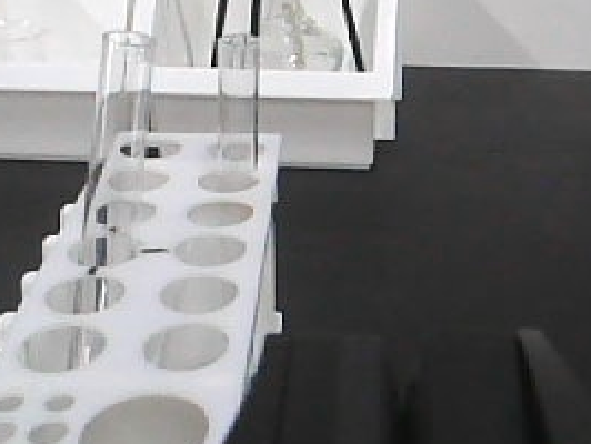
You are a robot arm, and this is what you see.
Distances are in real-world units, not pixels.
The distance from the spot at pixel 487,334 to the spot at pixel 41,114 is 0.309 meters.
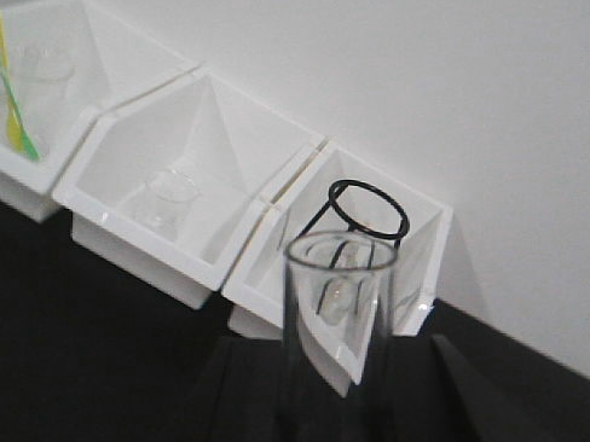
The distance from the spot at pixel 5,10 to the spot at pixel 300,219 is 0.336 meters.
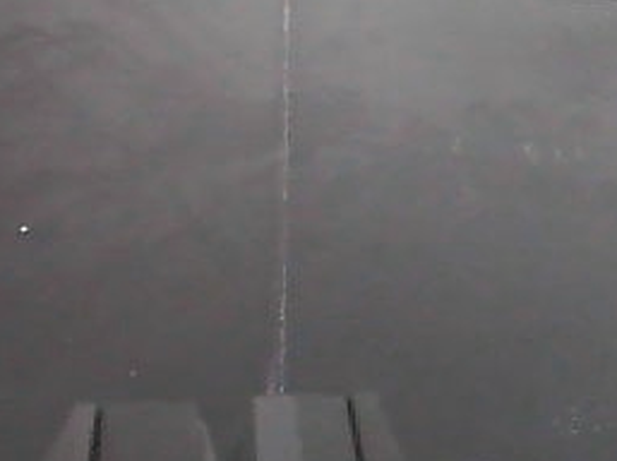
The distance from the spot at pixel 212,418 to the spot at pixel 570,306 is 0.129 meters.
